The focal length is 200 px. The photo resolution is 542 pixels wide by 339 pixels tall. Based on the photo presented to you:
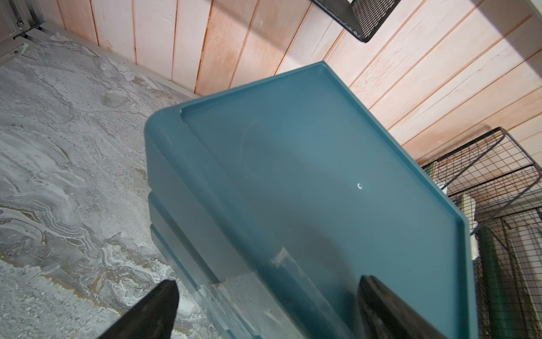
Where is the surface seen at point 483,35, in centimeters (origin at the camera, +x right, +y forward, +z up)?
(32.7, 31.0, 19.3)

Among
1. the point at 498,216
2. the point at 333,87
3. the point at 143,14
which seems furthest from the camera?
the point at 498,216

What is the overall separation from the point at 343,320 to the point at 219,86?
422 millimetres

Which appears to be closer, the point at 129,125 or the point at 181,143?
the point at 181,143

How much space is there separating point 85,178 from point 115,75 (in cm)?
18.9

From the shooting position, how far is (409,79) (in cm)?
36.9

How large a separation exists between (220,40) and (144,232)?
1.039 feet

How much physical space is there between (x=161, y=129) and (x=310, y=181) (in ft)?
0.275

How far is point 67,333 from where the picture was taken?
18.6cm

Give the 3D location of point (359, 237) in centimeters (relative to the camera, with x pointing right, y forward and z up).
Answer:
(5.3, 11.7, -3.8)

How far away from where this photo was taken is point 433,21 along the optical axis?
30.4 centimetres

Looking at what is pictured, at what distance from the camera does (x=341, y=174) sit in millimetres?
138

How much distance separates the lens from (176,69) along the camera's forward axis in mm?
398

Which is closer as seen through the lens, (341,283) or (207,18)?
(341,283)

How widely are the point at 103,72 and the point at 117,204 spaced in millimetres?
231

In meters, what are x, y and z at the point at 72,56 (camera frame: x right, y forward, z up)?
(-0.329, 0.322, 0.175)

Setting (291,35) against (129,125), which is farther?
(291,35)

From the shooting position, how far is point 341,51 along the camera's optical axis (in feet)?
1.138

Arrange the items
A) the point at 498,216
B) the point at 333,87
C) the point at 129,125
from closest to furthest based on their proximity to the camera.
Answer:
the point at 333,87, the point at 129,125, the point at 498,216

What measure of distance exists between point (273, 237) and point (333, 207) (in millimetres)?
51

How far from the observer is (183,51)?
370mm

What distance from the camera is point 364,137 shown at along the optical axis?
0.176m

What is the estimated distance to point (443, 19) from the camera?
0.986 ft
